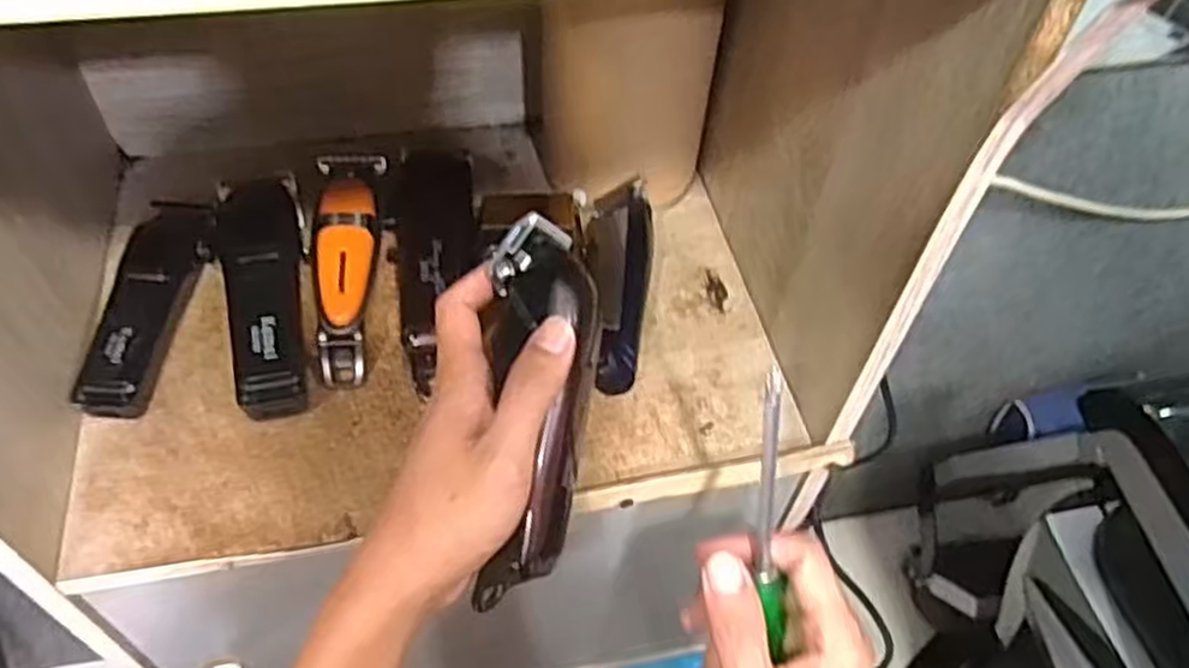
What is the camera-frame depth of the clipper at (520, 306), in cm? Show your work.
Opposite edges: (537, 212), (520, 584)
Actual size parallel to the image plane: about 17.2 cm
Size in pixels = sqrt((537 - 520)^2 + (584 - 212)^2) = 372 px
Focal length: about 880 px
Depth = focal length * actual size / size in pixels = 880 * 17.2 / 372 = 40.7 cm
